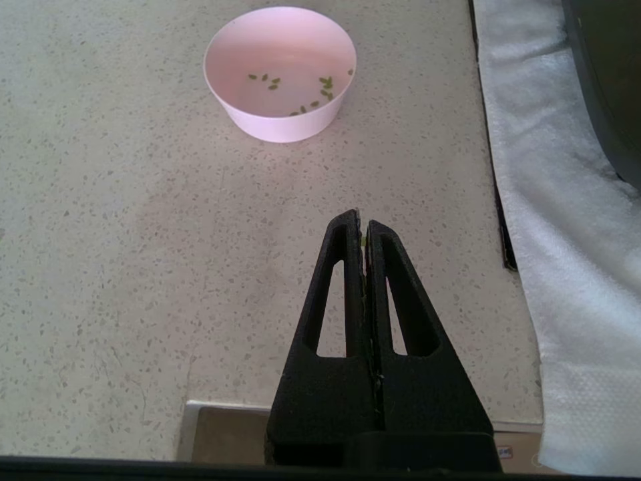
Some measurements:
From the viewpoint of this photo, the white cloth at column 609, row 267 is 0.313 meters away.
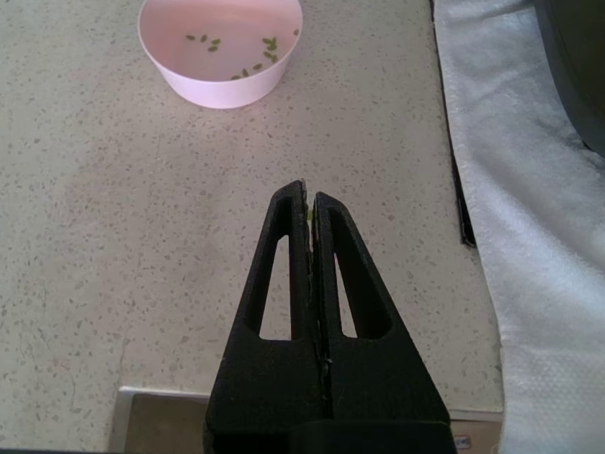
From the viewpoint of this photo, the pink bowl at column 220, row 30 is 0.385 meters away.
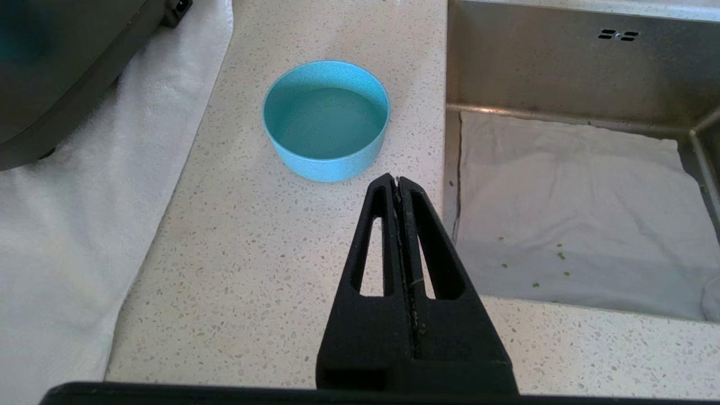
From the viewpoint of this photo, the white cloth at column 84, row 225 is 0.321 meters away.
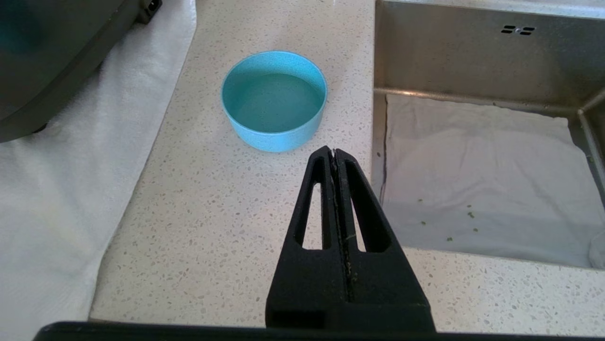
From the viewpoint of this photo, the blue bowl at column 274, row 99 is 0.370 meters away.
